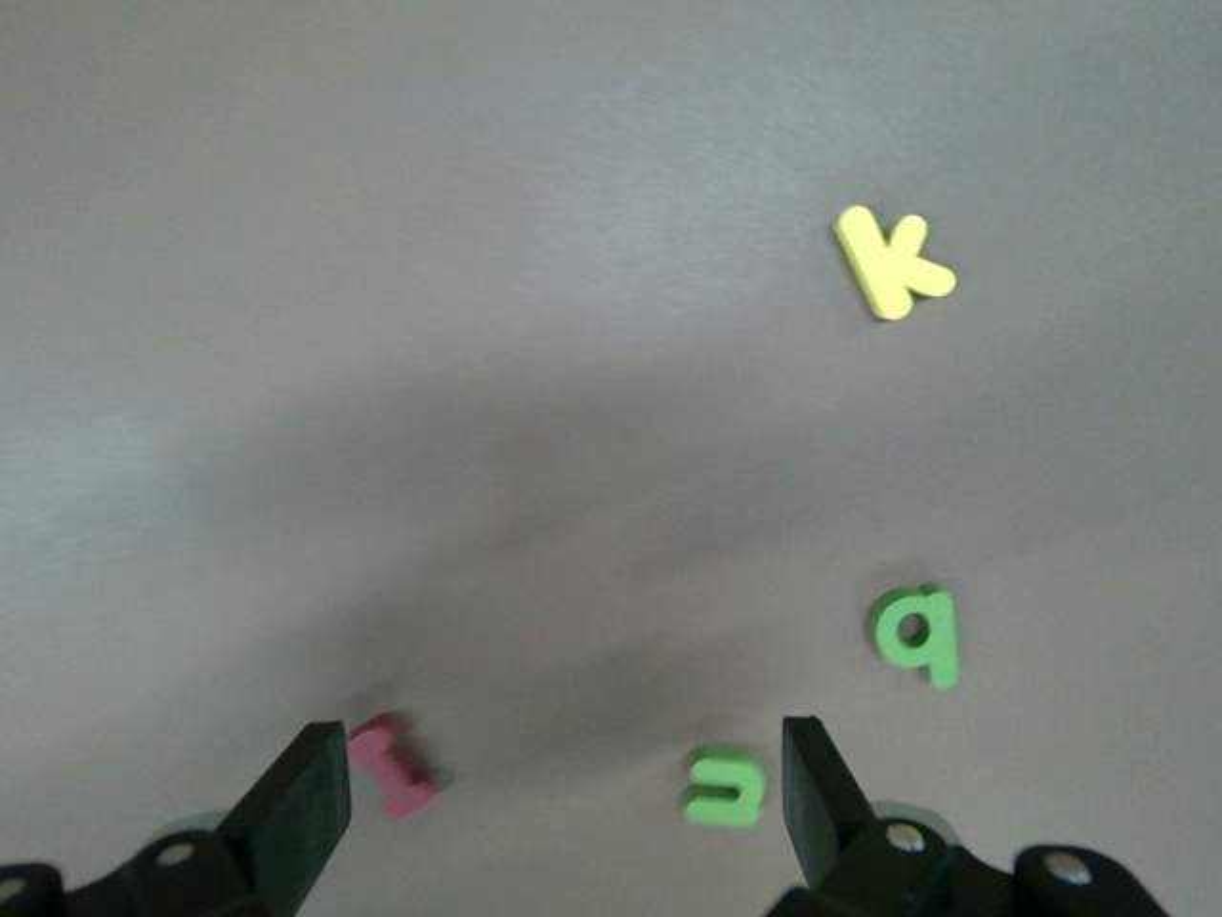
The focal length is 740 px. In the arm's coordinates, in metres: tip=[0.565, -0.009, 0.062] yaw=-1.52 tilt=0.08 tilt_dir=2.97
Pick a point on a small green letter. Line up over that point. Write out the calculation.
Small green letter: pixel (930, 648)
Where the gripper would land: (581, 610)
Gap right in the picture ≈ 0.108 m
Gap up in the picture ≈ -0.011 m
Picture right, in the arm's axes = (cos(yaw), sin(yaw)) = (cos(-1.52), sin(-1.52)) = (0.051, -0.999)
Picture up, in the arm's axes = (-sin(yaw), cos(yaw)) = (0.999, 0.051)
Move = gap right × picture right + gap up × picture up = 0.108 × (0.051, -0.999) + (-0.011) × (0.999, 0.051) = (-0.005, -0.108) m
New position = tip + move = (0.565, -0.009) + (-0.005, -0.108) = (0.560, -0.117) m
Length of the move = √((-0.005)² + (-0.108)²) = 0.108 m
Lined up to begin with (within 0.02 m)? 0.108 ≥ 0.02, so no
